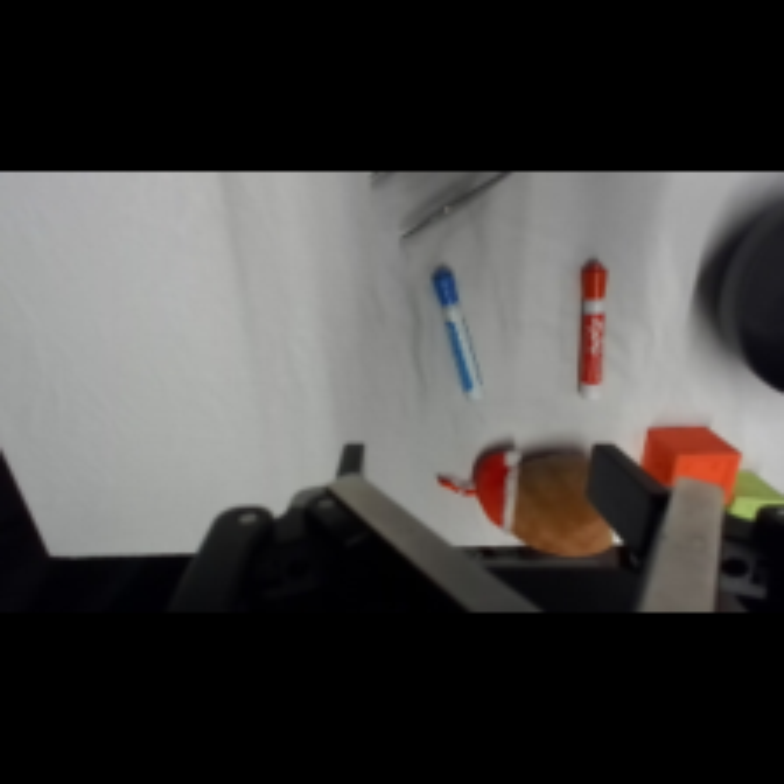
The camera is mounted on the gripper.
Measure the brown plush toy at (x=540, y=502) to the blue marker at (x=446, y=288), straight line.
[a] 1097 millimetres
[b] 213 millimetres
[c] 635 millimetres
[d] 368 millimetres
[b] 213 millimetres
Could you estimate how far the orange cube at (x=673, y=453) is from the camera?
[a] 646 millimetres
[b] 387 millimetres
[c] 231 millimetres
[b] 387 millimetres
